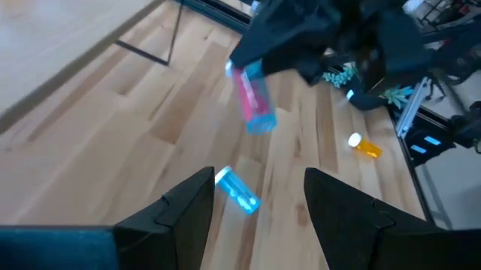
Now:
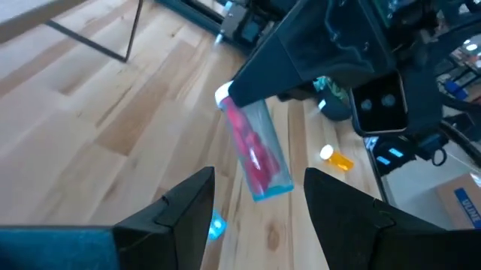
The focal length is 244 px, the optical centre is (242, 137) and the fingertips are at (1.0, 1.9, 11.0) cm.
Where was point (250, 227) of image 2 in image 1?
[282, 206]
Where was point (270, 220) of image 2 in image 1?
[300, 200]
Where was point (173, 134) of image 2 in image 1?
[211, 126]
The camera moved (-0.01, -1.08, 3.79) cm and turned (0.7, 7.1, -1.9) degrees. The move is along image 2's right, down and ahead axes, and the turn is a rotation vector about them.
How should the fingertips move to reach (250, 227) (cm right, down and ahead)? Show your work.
In image 1: (282, 206)
Lens distortion: small
With the camera's turn undone = (282, 206) rotated by (-0.7, -7.1, 1.9) degrees = (249, 209)
Shift in y = 209 - 227 = -18 px
Pixels from centre = 209 - 137 = 72 px
Depth = (focal length * move down - pixels from centre * move ahead) / shift = (244 * (-1.08) - 72 * 3.79) / (-18) = (-263.52 - 272.88) / (-18) = -536.4 / (-18) = 29.8 cm
Right of the camera = (x - centre x) * depth / focal length = (250 - 242) * 29.8 / 244 = 1.0 cm
Down from the camera = (y - centre y) * depth / focal length = (227 - 137) * 29.8 / 244 = 11.0 cm
Offset = (right, down, depth) - fingertips = (1.0, 11.0, 29.8) - (1.0, 1.9, 11.0) = (0.0, 9.1, 18.8) cm
Would the fingertips close on that exact spot? no
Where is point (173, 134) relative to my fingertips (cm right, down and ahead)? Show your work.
In image 1: (211, 126)
Lens distortion: small
With the camera's turn undone = (211, 126) rotated by (-0.7, -7.1, 1.9) degrees = (180, 127)
Shift in x = 180 - 173 = 7 px, too small to triangulate
Depth ≈ 32.5 cm
Right of the camera = (x - centre x) * depth / focal length = (173 - 242) * 32.5 / 244 = -9.2 cm
Down from the camera = (y - centre y) * depth / focal length = (134 - 137) * 32.5 / 244 = -0.4 cm
Offset = (right, down, depth) - fingertips = (-9.2, -0.4, 32.5) - (1.0, 1.9, 11.0) = (-10.2, -2.3, 21.5) cm
Would the fingertips close on that exact spot? no
